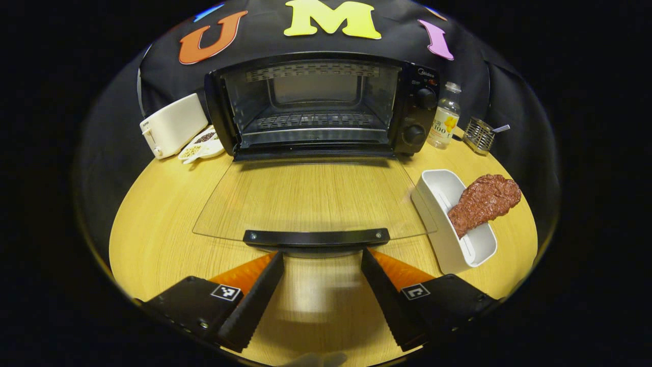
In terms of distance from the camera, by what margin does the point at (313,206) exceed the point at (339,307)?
approx. 3.2 inches

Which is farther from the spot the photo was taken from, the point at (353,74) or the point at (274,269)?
the point at (353,74)

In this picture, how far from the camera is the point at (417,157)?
approx. 10.0 inches

